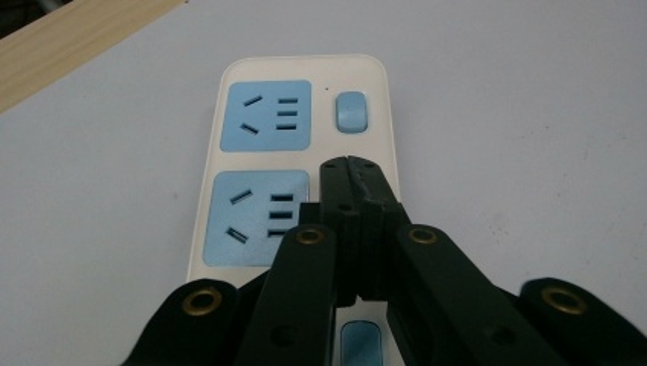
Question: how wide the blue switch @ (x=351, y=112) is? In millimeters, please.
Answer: Looks like 12mm.

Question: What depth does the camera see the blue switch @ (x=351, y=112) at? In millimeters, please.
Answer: Its depth is about 127mm.

